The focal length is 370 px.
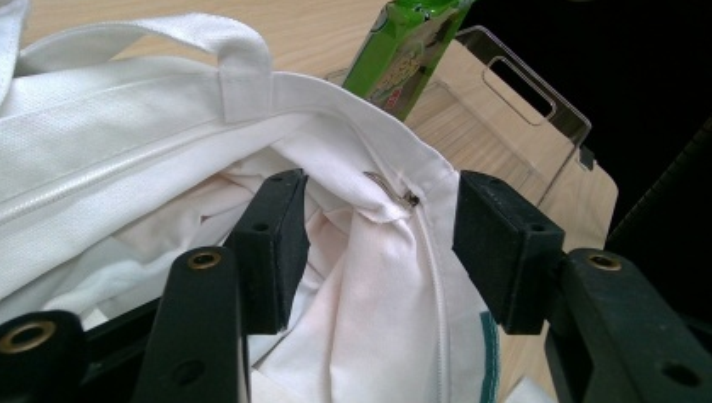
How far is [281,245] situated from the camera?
3.24 inches

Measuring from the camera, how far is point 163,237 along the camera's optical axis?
19.5 cm

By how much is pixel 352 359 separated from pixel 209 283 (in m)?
0.150

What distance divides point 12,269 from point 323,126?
149mm

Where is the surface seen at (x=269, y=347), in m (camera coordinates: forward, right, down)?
(0.189, -0.045, 0.075)

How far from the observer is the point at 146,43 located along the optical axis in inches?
11.36

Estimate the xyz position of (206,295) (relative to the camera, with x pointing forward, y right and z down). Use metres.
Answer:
(0.065, -0.026, 0.017)

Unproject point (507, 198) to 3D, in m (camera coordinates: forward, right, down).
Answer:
(0.095, 0.039, -0.001)

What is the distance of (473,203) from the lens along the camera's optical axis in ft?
0.333

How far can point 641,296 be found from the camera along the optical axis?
0.064m

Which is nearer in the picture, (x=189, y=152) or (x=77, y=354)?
(x=77, y=354)

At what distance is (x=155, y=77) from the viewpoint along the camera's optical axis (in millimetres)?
161

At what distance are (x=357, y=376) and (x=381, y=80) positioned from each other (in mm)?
177

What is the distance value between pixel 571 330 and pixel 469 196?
0.137 feet

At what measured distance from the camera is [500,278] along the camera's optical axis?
88 mm

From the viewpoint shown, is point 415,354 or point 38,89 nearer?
point 38,89

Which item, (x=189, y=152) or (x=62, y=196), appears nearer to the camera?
(x=62, y=196)

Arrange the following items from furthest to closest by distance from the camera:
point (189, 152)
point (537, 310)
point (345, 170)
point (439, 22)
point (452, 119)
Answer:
point (452, 119), point (439, 22), point (345, 170), point (189, 152), point (537, 310)

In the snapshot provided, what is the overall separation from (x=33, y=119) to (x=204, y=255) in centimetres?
11.1

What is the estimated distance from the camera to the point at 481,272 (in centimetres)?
9.8

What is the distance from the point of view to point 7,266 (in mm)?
139

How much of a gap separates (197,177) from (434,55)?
0.638ft

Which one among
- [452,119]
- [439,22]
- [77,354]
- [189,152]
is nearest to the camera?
[77,354]
